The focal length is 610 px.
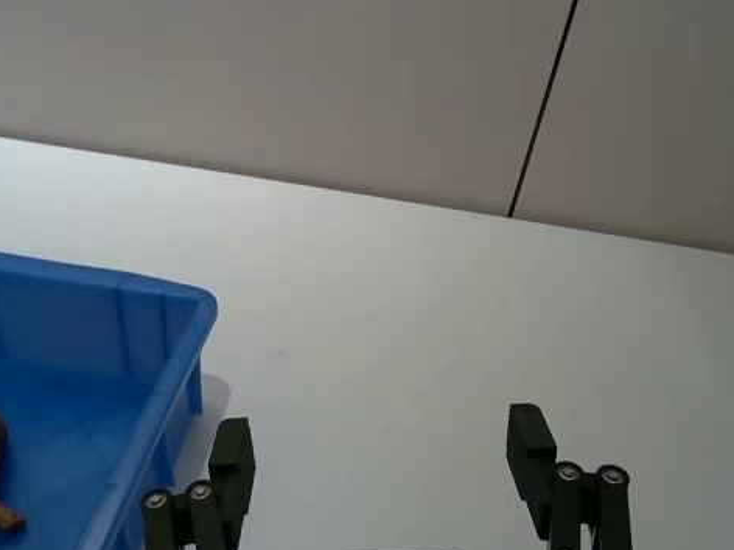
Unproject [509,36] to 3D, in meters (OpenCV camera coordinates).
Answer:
(0.110, -0.185, 0.473)

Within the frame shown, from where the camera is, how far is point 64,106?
0.537m

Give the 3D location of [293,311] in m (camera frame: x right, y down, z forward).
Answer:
(-0.051, 0.025, 0.422)

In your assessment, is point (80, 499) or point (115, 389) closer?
point (80, 499)

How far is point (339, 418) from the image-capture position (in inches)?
13.98

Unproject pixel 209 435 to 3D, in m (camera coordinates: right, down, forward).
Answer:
(-0.086, 0.088, 0.332)

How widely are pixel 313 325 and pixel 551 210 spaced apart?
26.9cm

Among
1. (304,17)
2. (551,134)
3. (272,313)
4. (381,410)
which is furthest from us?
(551,134)

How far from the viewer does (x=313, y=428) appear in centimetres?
34.7

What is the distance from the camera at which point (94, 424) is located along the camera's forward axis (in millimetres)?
321

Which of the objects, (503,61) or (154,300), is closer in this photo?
(154,300)

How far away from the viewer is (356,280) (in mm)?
458

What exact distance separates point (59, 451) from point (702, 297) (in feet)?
1.572

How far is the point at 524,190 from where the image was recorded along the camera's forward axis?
55.1cm

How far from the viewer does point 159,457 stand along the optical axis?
0.916ft

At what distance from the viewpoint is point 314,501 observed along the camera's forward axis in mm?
311

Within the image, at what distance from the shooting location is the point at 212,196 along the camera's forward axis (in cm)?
52.1

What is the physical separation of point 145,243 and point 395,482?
26.2cm

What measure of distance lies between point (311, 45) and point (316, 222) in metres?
0.142

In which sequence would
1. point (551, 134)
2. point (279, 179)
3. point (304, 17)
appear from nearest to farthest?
1. point (304, 17)
2. point (551, 134)
3. point (279, 179)

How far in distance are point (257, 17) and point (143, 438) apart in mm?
358

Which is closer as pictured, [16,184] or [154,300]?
[154,300]

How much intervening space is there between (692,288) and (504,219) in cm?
16.6
